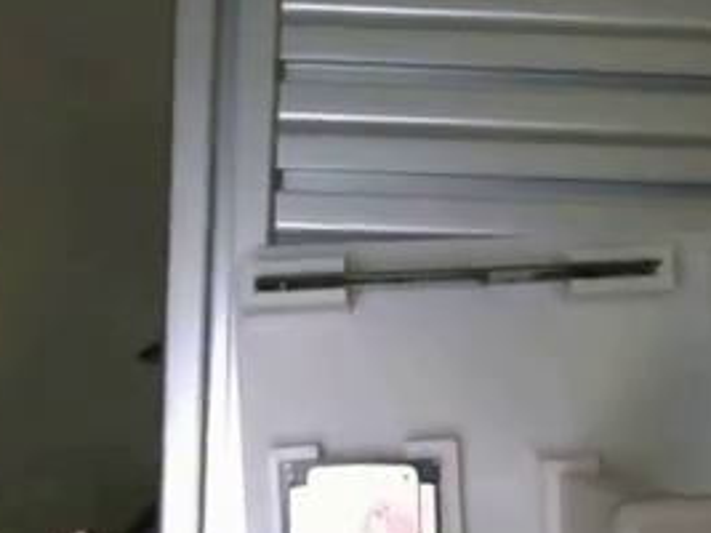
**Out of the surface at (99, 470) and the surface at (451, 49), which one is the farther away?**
The surface at (99, 470), I'd say.

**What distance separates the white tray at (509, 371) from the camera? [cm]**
It's about 36.0 centimeters away.

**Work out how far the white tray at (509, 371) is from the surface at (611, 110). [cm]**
Somewhere around 10.3 centimeters.

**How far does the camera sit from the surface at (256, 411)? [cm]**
Depth: 36.3 centimeters.

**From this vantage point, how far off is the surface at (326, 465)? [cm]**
Roughly 34.6 centimeters from the viewpoint.

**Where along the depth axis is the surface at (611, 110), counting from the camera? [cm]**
Depth: 38.4 centimeters.

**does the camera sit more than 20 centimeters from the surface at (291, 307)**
Yes.

